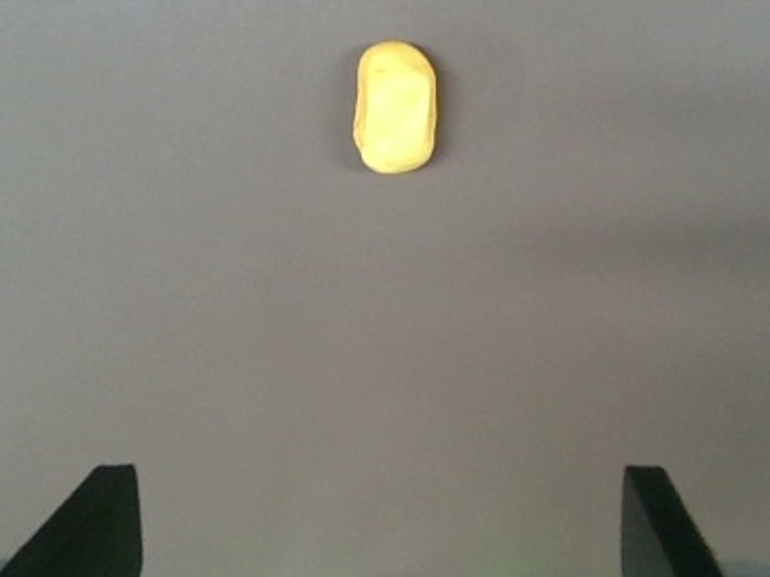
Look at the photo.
the yellow potato forward separation from fingertips along the tool axis: 15.5 inches
required vertical gripper shift to the yellow potato, wrist frame: up 4.5 inches
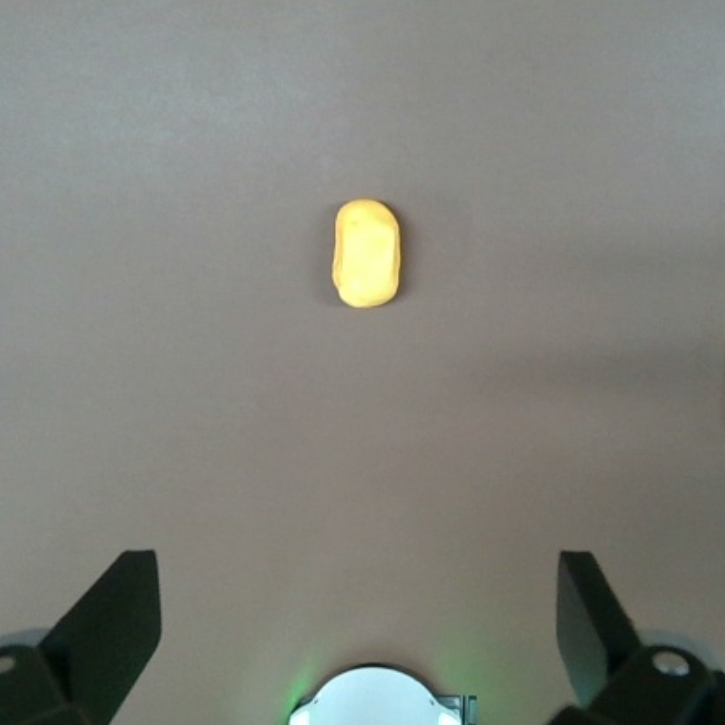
the yellow potato forward separation from fingertips along the tool axis: 15.7 inches
required vertical gripper shift to the yellow potato, wrist frame: up 4.5 inches
